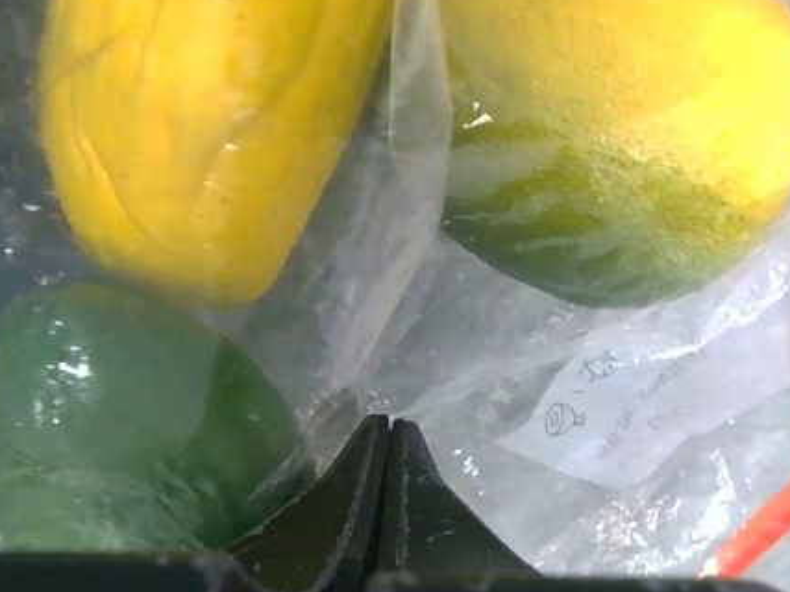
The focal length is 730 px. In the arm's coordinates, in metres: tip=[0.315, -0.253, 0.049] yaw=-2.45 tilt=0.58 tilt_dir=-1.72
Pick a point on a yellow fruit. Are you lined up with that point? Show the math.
Yellow fruit: pixel (637, 93)
Spot straight below the gripper: (342, 364)
Gap right in the picture: about 0.023 m
Gap up in the picture: about 0.070 m
Picture right, in the arm's axes = (cos(yaw), sin(yaw)) = (cos(-2.45), sin(-2.45)) = (-0.770, -0.638)
Picture up, in the arm's axes = (-sin(yaw), cos(yaw)) = (0.638, -0.770)
Move = gap right * picture right + gap up * picture up = 0.023 * (-0.770, -0.638) + 0.070 * (0.638, -0.770) = (0.027, -0.069) m
Goal = tip + move = (0.315, -0.253) + (0.027, -0.069) = (0.342, -0.322) m
Length of the move = sqrt(0.027^2 + (-0.069)^2) = 0.074 m
Lined up (within 0.02 m)? 0.074 >= 0.02, so no
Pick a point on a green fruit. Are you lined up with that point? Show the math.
Green fruit: pixel (123, 431)
Spot straight below the gripper: (342, 364)
Gap right in the picture: about -0.050 m
Gap up in the picture: about 0.026 m, after correcting for the viewing angle (in raw pixels, the point is below the landing spot)
Picture right, in the arm's axes = (cos(yaw), sin(yaw)) = (cos(-2.45), sin(-2.45)) = (-0.770, -0.638)
Picture up, in the arm's axes = (-sin(yaw), cos(yaw)) = (0.638, -0.770)
Move = gap right * picture right + gap up * picture up = -0.050 * (-0.770, -0.638) + 0.026 * (0.638, -0.770) = (0.055, 0.012) m
Goal = tip + move = (0.315, -0.253) + (0.055, 0.012) = (0.370, -0.241) m
Length of the move = sqrt(0.055^2 + 0.012^2) = 0.056 m
Lined up (within 0.02 m)? 0.056 >= 0.02, so no
